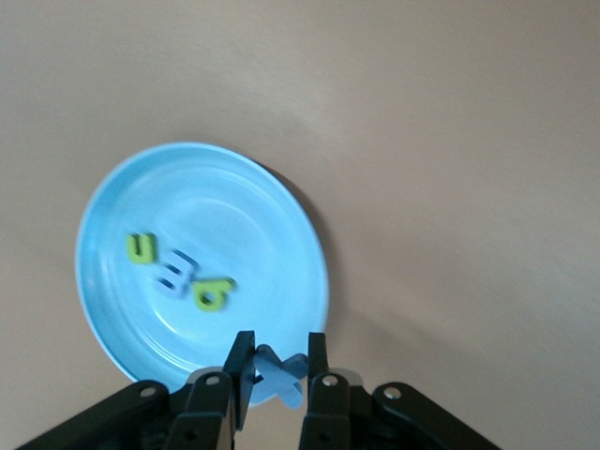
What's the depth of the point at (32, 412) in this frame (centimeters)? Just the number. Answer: 35.3
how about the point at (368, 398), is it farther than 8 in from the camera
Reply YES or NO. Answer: NO
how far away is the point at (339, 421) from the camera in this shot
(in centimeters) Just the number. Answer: 9.1
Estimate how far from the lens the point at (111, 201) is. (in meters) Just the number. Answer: 0.279
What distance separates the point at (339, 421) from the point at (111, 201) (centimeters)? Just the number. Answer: 25.5
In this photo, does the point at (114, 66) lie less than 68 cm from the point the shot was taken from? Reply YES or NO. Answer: YES
